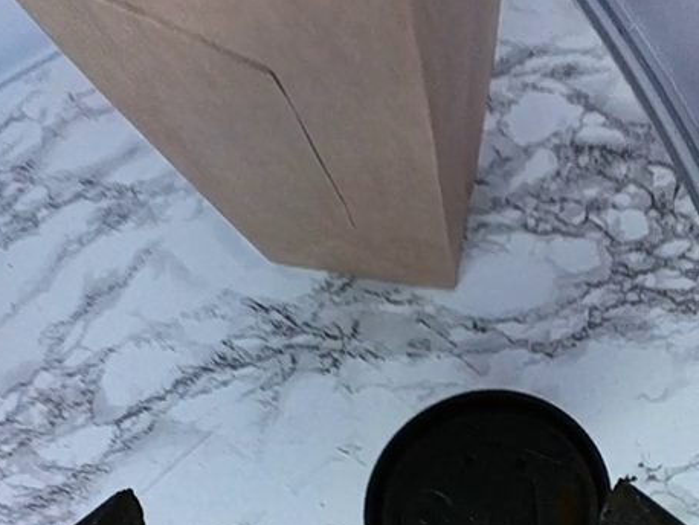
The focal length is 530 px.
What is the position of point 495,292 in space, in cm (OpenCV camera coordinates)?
(8.6, 1.8, 30.2)

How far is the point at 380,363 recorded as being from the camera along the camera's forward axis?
0.991 feet

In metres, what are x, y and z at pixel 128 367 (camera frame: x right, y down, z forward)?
(-0.152, 0.072, 0.337)

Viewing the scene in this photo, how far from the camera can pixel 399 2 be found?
0.11 meters

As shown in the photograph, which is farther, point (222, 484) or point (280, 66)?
point (222, 484)

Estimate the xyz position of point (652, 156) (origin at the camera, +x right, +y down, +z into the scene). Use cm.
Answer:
(20.3, -7.1, 30.8)

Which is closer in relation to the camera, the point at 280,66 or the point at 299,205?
the point at 280,66

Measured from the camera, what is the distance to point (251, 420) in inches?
12.07

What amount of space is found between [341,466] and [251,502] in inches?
2.37

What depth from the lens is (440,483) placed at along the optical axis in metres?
0.17

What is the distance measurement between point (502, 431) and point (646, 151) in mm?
245

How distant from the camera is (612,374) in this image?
0.27 metres

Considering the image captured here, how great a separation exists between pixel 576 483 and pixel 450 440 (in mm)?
46

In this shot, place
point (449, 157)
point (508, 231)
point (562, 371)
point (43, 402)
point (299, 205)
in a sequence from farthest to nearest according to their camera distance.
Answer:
1. point (43, 402)
2. point (508, 231)
3. point (562, 371)
4. point (299, 205)
5. point (449, 157)

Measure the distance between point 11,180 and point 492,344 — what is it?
1.477 feet

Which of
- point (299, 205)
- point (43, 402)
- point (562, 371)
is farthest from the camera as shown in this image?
point (43, 402)

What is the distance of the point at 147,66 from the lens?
0.15 metres

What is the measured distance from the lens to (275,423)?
0.30m

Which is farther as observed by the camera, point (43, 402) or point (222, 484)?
point (43, 402)

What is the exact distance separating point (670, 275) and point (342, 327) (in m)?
0.20

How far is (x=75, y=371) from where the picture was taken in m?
0.34

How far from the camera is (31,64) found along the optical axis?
1.631ft

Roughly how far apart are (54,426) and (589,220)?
39.7 cm
